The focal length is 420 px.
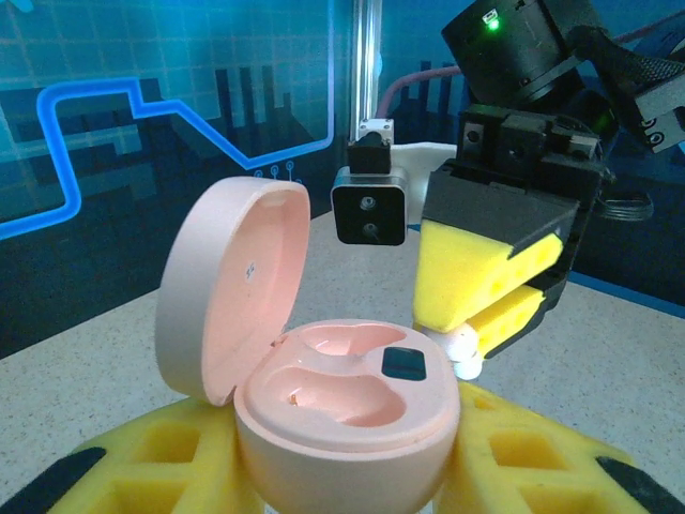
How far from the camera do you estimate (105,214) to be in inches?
21.12

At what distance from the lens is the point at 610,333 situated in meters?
0.54

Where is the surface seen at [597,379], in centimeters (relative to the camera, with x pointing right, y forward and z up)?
(29.2, 47.2, -14.1)

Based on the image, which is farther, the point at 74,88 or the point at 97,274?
the point at 97,274

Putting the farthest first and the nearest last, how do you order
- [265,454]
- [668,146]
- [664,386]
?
[664,386] > [668,146] > [265,454]

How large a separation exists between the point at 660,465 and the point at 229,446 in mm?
472

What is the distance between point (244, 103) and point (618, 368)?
2.050 ft

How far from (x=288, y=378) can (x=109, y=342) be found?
0.53m

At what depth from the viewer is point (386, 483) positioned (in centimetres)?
5.8

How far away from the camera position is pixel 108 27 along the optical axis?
475 millimetres

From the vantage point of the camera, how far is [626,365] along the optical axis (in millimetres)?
491

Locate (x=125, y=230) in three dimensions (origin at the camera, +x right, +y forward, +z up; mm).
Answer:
(-295, 564, 35)

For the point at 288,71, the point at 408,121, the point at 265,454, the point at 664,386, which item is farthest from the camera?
the point at 408,121

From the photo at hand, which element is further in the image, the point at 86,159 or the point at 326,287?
the point at 326,287

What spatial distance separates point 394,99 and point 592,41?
62.3 cm

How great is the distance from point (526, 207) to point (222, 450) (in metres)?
0.14

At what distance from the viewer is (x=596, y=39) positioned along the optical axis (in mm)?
208

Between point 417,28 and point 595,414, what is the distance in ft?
2.12

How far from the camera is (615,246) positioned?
2.107 feet

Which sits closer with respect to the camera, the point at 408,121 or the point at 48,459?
the point at 48,459

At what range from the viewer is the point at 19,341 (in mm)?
501

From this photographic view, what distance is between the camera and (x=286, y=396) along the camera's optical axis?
7.0cm

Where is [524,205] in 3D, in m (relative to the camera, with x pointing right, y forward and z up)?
(0.069, 0.156, 0.019)
